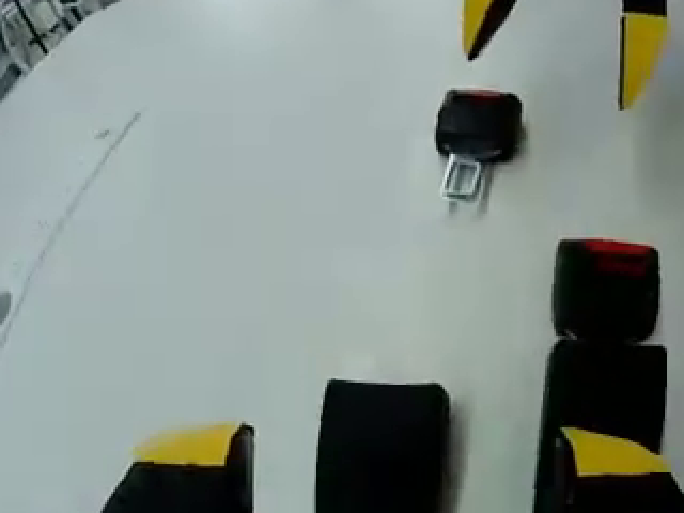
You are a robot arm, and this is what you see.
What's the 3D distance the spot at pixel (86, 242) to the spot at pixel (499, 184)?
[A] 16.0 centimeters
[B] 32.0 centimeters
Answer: [B] 32.0 centimeters
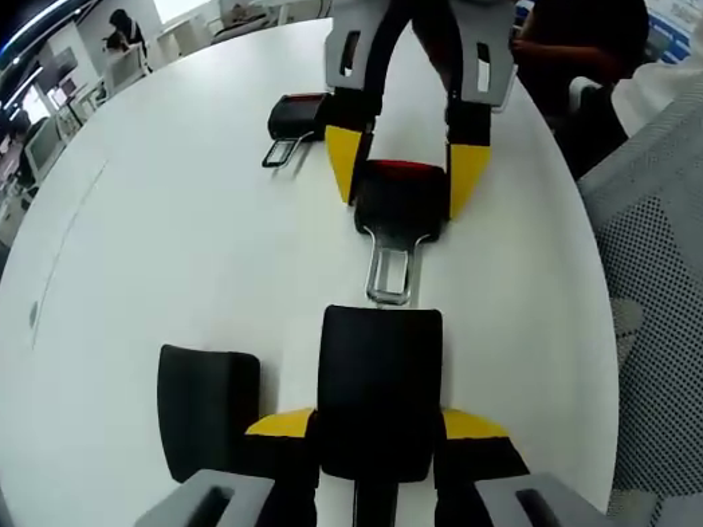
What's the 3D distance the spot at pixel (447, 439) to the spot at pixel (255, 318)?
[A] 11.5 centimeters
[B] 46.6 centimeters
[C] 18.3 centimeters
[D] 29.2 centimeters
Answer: [A] 11.5 centimeters
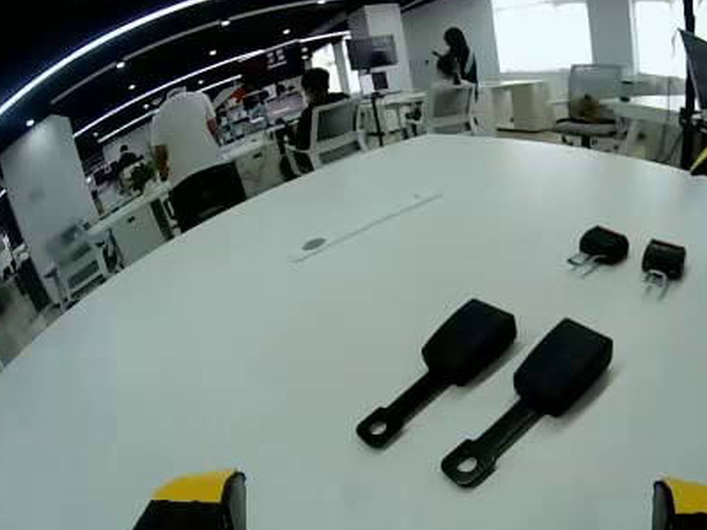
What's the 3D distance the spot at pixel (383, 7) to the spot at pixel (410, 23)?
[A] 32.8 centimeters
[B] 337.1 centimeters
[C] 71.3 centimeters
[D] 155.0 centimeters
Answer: [C] 71.3 centimeters
